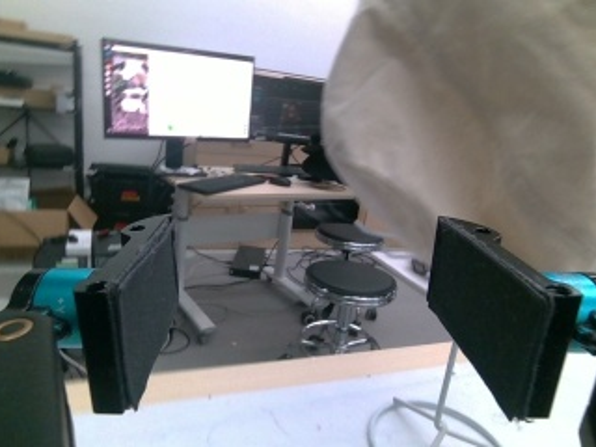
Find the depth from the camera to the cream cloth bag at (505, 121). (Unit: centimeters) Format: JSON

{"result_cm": 21.4}

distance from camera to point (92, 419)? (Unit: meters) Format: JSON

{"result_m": 0.363}

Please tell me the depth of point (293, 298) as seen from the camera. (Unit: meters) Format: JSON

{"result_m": 2.137}

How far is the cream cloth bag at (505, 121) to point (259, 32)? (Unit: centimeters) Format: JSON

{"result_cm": 303.6}

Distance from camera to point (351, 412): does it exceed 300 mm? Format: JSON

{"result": true}

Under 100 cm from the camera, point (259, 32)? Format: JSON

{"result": false}

